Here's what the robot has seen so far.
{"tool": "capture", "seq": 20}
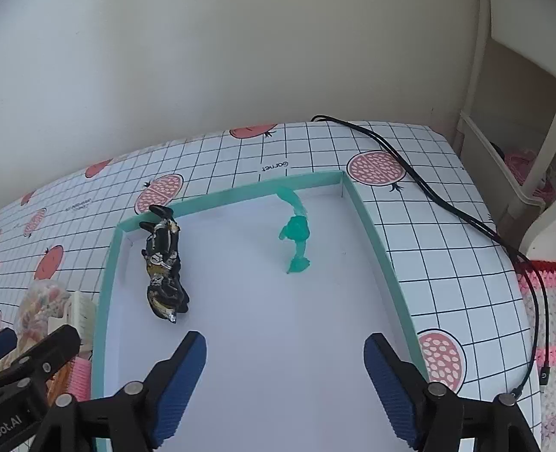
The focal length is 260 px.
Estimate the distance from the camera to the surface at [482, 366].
about 13.4 centimeters

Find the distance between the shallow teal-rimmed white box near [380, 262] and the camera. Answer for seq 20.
about 18.1 centimeters

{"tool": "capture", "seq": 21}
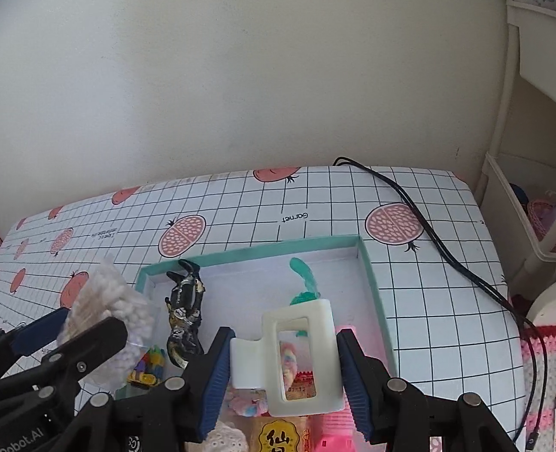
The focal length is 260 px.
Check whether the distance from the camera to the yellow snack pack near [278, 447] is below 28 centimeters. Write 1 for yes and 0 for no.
1

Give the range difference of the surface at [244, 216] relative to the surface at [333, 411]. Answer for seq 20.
about 11.4 centimeters

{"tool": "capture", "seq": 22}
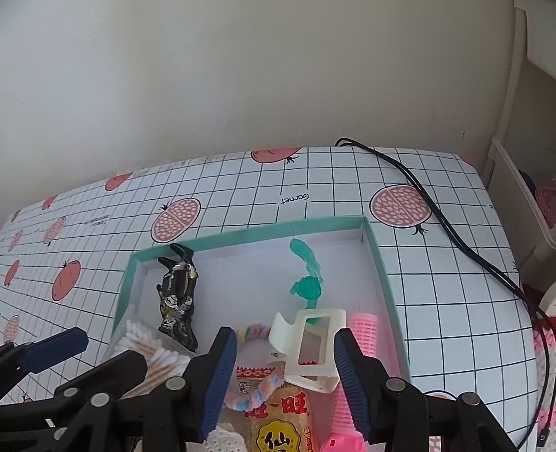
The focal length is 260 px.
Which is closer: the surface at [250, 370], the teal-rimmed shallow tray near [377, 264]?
the surface at [250, 370]

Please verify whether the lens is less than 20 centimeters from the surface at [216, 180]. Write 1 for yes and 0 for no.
0

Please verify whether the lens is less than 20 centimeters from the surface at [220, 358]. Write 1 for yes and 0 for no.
1

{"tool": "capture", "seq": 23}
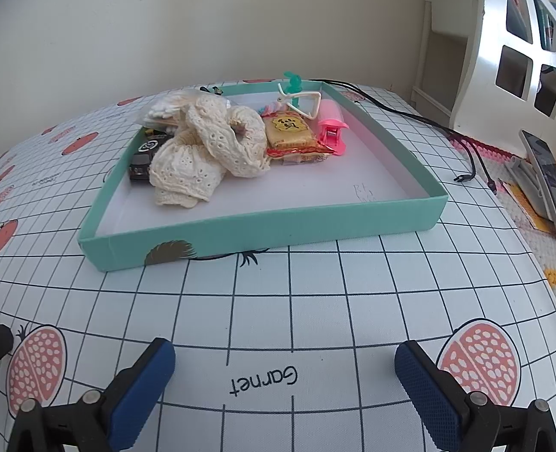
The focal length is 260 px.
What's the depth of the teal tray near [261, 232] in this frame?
about 14.2 centimeters

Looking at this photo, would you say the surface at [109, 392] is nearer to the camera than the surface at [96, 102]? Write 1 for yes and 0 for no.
1

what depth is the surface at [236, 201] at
about 18.5 centimeters

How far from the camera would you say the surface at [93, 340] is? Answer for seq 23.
about 11.0 centimeters

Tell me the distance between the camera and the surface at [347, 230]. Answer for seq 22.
about 22.8 centimeters

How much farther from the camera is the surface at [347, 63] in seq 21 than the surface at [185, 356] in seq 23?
21.4 centimeters

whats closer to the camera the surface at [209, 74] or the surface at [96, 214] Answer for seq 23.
the surface at [96, 214]

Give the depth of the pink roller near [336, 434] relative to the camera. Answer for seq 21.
about 12.7 centimeters

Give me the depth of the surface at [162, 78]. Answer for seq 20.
about 37.2 centimeters

